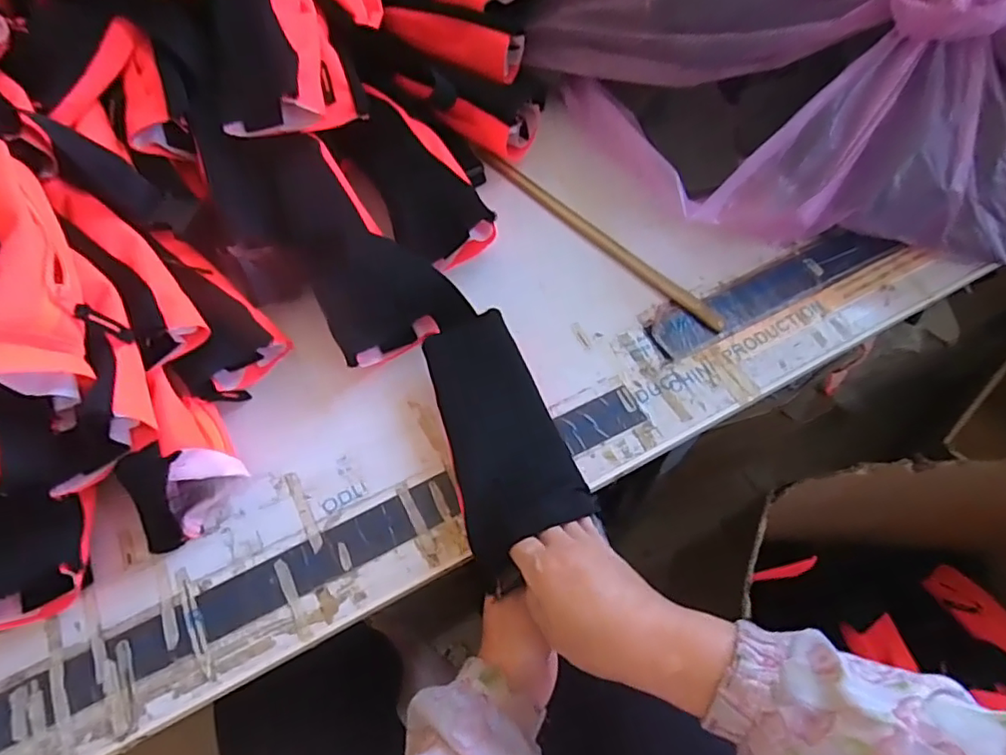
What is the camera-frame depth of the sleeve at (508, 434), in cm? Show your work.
Opposite edges: (492, 309), (502, 594)
True size parallel to the image plane ~ 23.2 cm
Size in the image = sqrt((502 - 492)**2 + (594 - 309)**2) = 285 px
Focal length ~ 580 px
Depth = focal length * true size / size in the image = 580 * 23.2 / 285 = 47.2 cm
